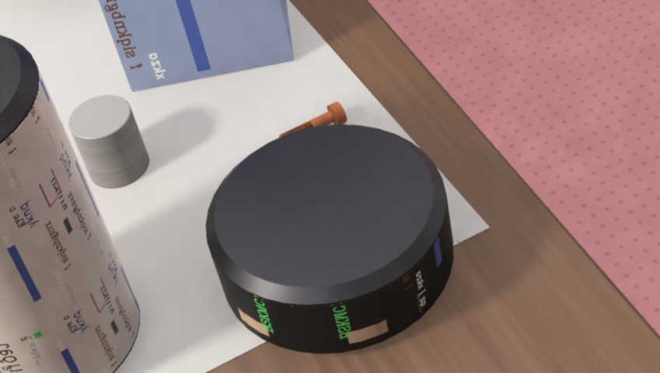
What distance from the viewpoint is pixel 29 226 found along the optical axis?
1.275ft

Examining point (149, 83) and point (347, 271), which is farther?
point (149, 83)

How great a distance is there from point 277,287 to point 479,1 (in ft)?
4.671

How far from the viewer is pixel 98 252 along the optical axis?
42.3 centimetres

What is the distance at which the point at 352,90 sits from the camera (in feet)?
1.759

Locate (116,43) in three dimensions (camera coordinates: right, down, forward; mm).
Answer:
(-89, -60, 538)

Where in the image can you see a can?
[331, 238]

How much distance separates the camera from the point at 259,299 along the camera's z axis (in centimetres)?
42.7

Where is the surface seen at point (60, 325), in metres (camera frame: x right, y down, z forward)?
(-0.088, 0.045, 0.418)

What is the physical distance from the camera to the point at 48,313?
0.412 meters

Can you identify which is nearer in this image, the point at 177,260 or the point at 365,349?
the point at 365,349

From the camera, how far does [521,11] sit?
1.767 meters

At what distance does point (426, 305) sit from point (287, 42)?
0.511 feet

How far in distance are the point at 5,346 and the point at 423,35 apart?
139.4 cm

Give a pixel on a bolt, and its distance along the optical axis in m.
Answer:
(325, 118), 0.517 m

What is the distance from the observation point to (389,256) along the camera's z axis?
42.3cm

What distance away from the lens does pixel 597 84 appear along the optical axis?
64.65 inches

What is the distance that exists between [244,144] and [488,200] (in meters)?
0.105

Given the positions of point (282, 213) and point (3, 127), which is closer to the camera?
point (3, 127)
